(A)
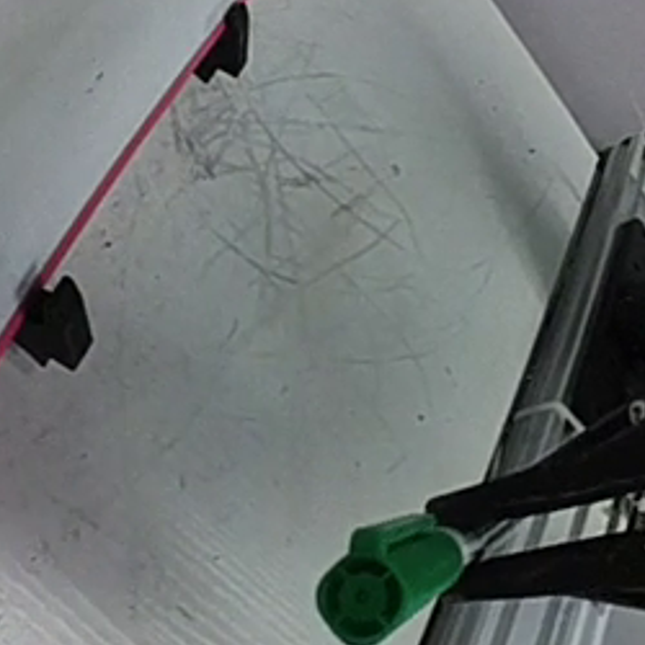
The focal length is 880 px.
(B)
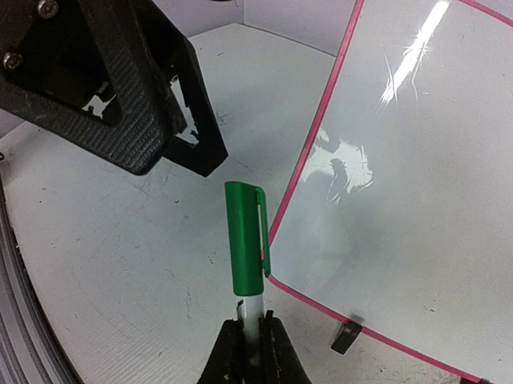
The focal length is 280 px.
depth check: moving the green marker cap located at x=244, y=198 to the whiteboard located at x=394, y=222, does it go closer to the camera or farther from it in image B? farther
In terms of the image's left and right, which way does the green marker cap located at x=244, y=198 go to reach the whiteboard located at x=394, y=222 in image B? right
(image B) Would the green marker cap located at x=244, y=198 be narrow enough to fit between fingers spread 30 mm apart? yep
